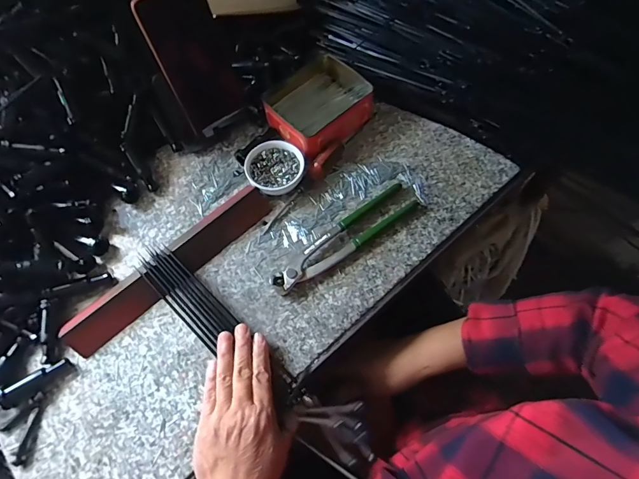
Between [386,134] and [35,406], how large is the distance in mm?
513

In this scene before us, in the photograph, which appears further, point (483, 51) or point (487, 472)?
point (483, 51)

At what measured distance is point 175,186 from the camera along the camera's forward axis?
503 millimetres

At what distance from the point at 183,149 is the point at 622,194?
552 mm

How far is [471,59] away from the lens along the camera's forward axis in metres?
0.480

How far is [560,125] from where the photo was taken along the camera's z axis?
452 mm

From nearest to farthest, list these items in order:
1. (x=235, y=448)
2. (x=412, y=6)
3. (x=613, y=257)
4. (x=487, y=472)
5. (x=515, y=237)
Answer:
(x=487, y=472) < (x=235, y=448) < (x=412, y=6) < (x=515, y=237) < (x=613, y=257)

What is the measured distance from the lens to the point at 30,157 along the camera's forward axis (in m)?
0.450

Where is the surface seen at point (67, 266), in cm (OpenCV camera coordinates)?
(-27.9, 3.0, 42.3)

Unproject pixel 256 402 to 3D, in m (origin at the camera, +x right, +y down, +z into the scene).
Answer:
(-0.060, 0.155, 0.364)

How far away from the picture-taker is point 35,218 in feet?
1.469

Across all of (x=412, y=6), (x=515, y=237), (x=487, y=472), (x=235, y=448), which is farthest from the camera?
(x=515, y=237)

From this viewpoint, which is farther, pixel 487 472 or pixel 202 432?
pixel 202 432

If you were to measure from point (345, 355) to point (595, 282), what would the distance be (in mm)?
1244

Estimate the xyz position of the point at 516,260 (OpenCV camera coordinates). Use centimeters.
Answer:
(48.4, 5.1, 93.7)

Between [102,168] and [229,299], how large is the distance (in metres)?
0.242

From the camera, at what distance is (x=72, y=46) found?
1.505 ft

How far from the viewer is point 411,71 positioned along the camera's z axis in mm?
526

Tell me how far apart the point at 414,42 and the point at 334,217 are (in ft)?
0.871

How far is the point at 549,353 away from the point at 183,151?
0.499 meters

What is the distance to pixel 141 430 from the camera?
1.250 feet

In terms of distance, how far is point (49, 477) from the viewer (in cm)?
36.9
